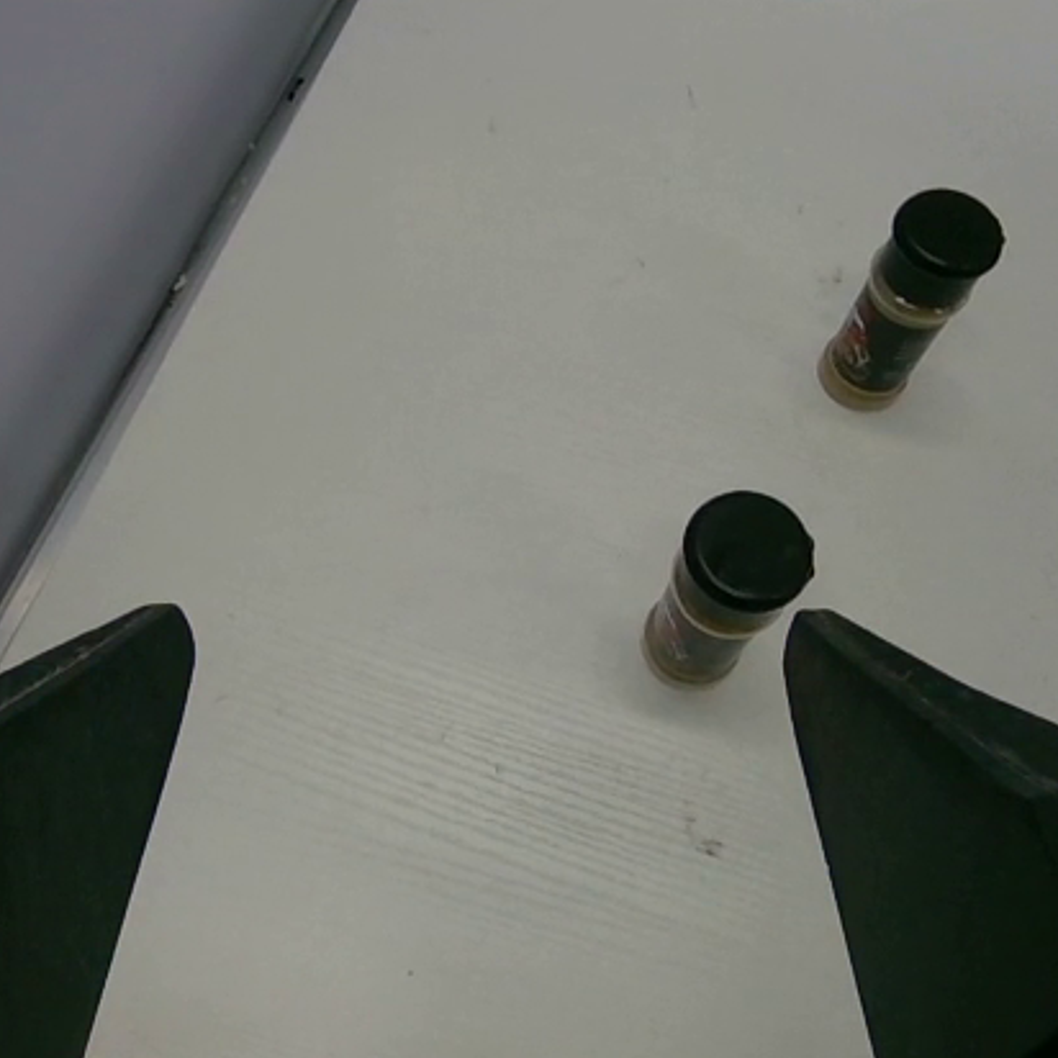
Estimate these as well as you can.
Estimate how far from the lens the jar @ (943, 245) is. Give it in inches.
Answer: roughly 14.4 in
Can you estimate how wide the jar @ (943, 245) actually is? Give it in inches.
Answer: roughly 1.4 in
